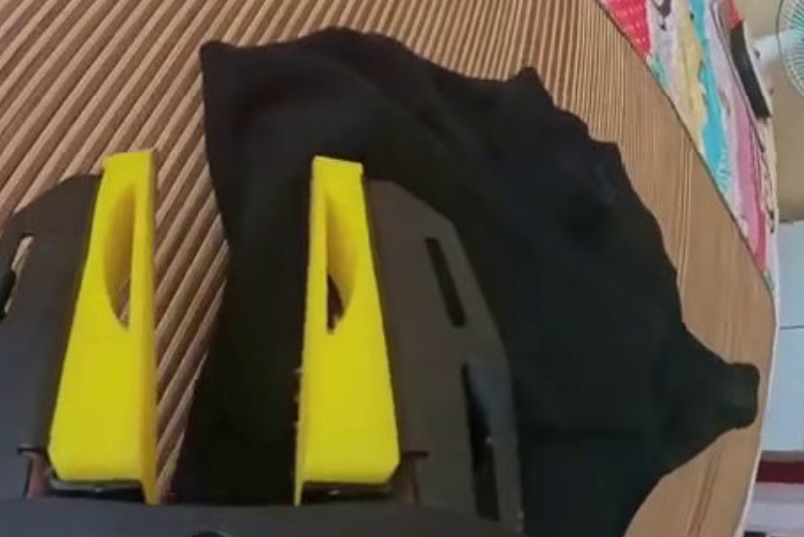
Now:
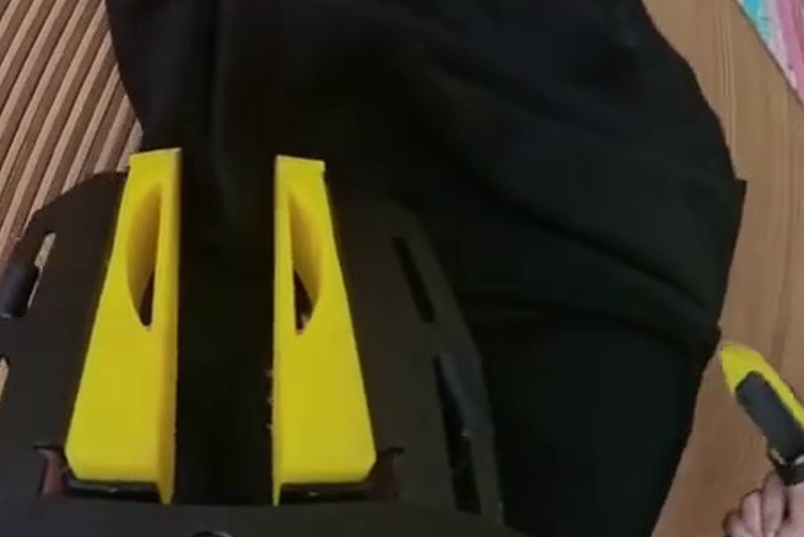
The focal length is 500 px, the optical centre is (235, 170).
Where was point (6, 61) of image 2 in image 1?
[85, 143]
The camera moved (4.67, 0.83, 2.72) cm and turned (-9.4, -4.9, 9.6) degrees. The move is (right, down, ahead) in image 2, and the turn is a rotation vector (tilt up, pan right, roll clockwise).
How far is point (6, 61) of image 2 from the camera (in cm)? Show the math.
In image 1: (85, 143)
Lens distortion: too large to triangulate
Depth ≈ 20.8 cm
